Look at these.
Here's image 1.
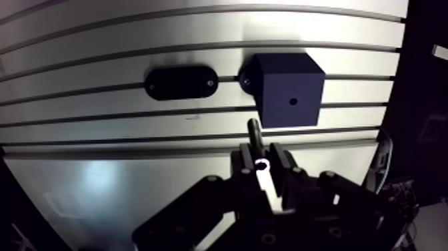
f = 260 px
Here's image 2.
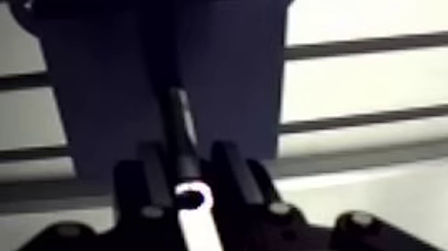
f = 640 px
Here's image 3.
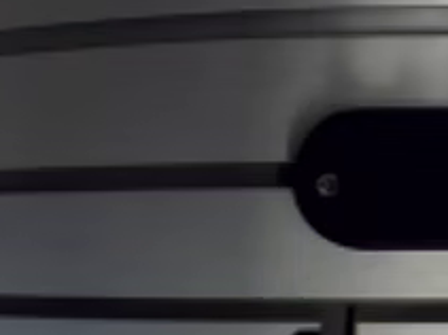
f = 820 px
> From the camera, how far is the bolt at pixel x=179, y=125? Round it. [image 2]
7 inches.
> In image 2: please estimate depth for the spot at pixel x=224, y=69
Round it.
8 inches.
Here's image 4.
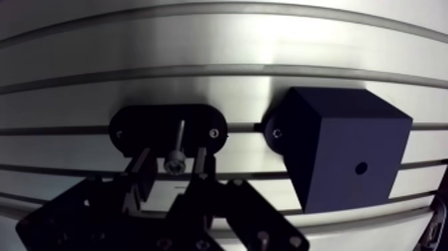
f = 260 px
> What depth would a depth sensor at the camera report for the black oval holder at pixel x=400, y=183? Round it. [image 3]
10 inches.
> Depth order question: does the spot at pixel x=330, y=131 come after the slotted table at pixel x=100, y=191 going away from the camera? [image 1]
No.
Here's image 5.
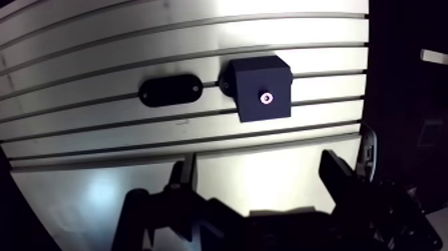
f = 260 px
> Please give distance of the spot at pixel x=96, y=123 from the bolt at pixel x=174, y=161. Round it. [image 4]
4 inches.
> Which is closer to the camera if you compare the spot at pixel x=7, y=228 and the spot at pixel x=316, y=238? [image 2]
The spot at pixel x=316, y=238.
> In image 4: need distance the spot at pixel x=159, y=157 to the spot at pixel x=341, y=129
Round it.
6 inches.
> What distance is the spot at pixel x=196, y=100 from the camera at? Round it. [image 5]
16 inches.
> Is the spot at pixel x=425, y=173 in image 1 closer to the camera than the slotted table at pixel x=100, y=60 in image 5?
No.
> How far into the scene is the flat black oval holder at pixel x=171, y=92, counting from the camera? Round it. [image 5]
15 inches.
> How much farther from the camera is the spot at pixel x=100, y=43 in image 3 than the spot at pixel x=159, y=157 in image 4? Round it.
2 inches.
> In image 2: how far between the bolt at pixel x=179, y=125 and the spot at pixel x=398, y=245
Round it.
3 inches.
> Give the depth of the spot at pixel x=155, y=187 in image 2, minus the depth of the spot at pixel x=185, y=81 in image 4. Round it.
-2 inches.
